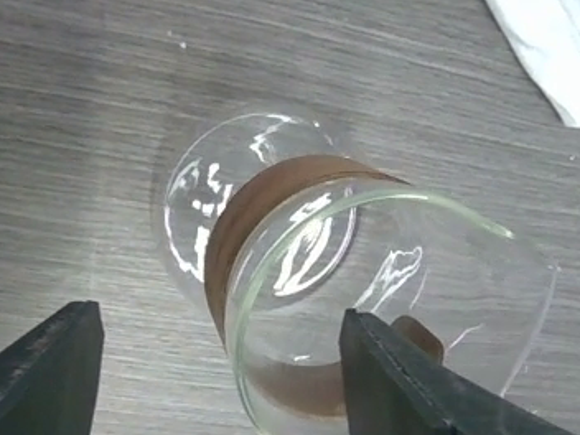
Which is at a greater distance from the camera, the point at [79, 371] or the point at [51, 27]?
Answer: The point at [51, 27].
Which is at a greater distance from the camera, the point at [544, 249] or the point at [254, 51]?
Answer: The point at [544, 249].
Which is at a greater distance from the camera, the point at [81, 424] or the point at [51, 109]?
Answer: The point at [51, 109].
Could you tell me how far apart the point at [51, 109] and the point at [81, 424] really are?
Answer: Approx. 0.159m.
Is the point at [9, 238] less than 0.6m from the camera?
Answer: Yes.
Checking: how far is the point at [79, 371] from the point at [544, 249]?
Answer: Approx. 0.252m.
